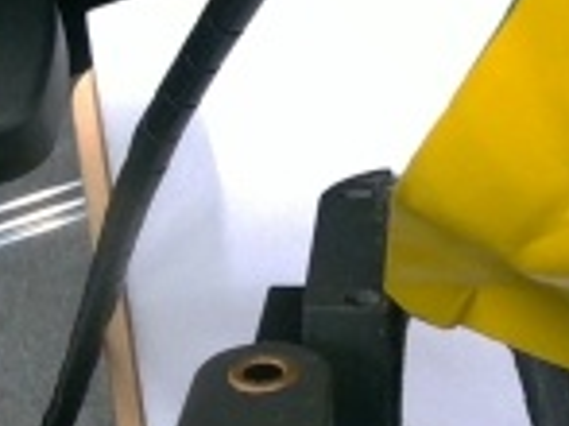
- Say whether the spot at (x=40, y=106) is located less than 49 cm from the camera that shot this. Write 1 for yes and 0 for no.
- 1
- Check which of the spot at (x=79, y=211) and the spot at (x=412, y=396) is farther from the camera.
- It would be the spot at (x=79, y=211).
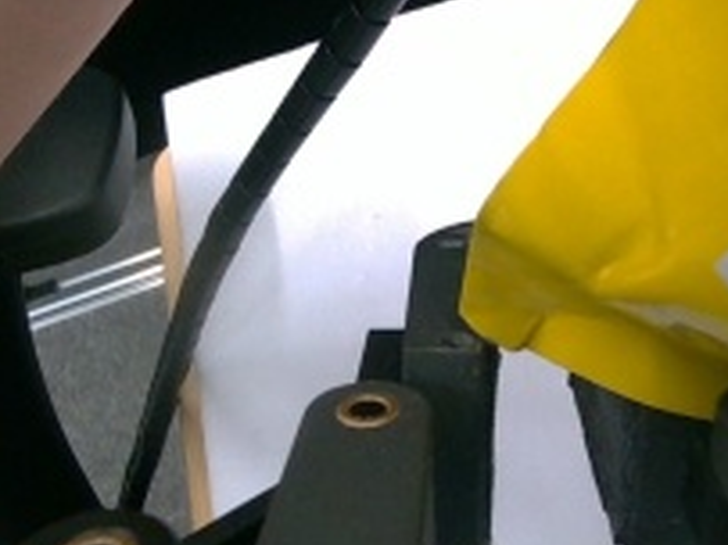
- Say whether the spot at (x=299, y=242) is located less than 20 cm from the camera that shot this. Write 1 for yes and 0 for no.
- 0
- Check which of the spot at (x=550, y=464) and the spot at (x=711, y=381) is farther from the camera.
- It would be the spot at (x=550, y=464).
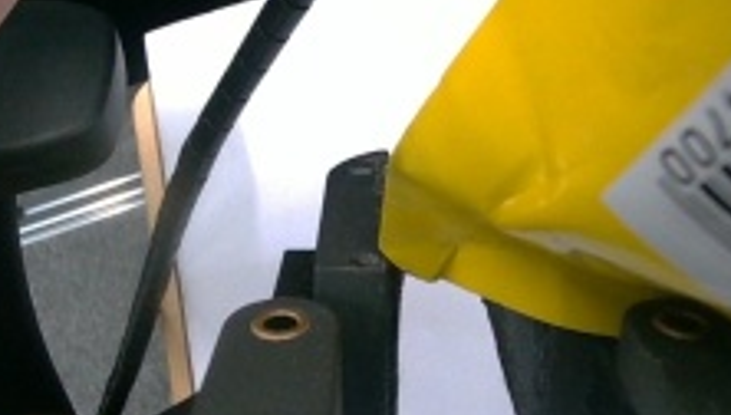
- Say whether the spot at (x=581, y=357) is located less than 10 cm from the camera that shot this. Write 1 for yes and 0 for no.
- 1
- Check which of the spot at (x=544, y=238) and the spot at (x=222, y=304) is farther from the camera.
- It would be the spot at (x=222, y=304).
